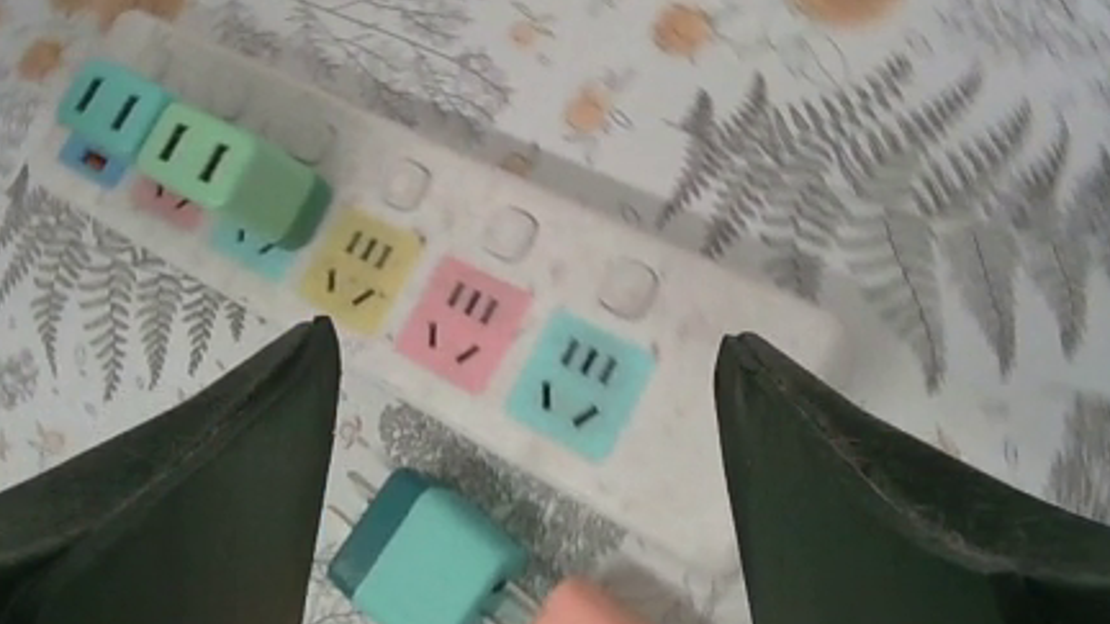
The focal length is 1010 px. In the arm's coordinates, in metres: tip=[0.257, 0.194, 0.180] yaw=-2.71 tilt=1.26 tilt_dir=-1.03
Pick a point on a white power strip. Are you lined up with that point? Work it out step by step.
White power strip: at (551, 329)
Spot straight below the gripper: (692, 474)
Offset right in the image ≈ -0.039 m
Offset up in the image ≈ 0.042 m
Image right, in the arm's axes = (cos(yaw), sin(yaw)) = (cos(-2.71), sin(-2.71)) = (-0.908, -0.418)
Image up, in the arm's axes = (-sin(yaw), cos(yaw)) = (0.418, -0.908)
Move = offset right × image right + offset up × image up = -0.039 × (-0.908, -0.418) + 0.042 × (0.418, -0.908) = (0.053, -0.022) m
Goal = tip + move = (0.257, 0.194) + (0.053, -0.022) = (0.310, 0.172) m
Length of the move = √(0.053² + (-0.022)²) = 0.057 m
Lined up (within 0.02 m)? 0.057 ≥ 0.02, so no
